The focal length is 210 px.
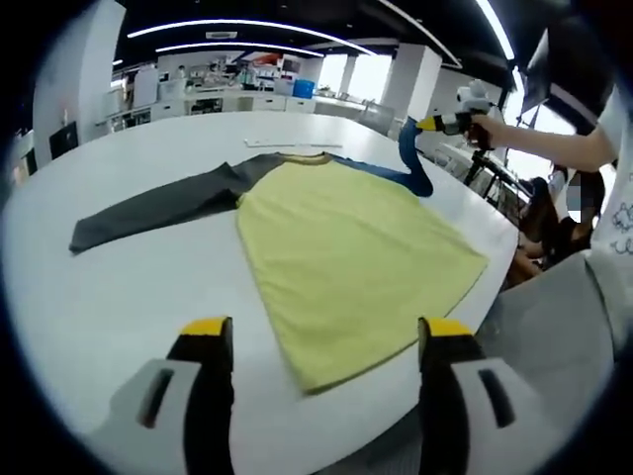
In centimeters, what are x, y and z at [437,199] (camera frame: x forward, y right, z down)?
(47.3, 28.9, -8.3)

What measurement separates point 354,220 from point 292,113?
95.7cm

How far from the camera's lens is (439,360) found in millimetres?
64

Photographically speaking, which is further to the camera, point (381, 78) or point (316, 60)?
point (316, 60)

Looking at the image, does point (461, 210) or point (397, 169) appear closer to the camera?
point (461, 210)

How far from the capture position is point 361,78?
4838 mm

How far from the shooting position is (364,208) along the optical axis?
34.4 cm

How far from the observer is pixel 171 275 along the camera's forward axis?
17.2 cm

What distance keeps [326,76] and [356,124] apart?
6381 millimetres

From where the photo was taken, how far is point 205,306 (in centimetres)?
16.0

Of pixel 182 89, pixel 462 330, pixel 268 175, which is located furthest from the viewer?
pixel 182 89

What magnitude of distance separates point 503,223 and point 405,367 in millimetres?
667

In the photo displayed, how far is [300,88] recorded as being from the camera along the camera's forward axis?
7.696 feet

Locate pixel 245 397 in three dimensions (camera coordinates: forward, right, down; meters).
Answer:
(0.111, -0.059, 0.124)

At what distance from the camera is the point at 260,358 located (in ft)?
0.457

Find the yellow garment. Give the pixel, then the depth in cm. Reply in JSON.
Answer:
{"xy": [351, 262], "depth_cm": 24.3}

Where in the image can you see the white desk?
(119,296)

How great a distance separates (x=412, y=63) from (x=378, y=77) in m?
1.590

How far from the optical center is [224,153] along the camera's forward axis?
1.388 ft
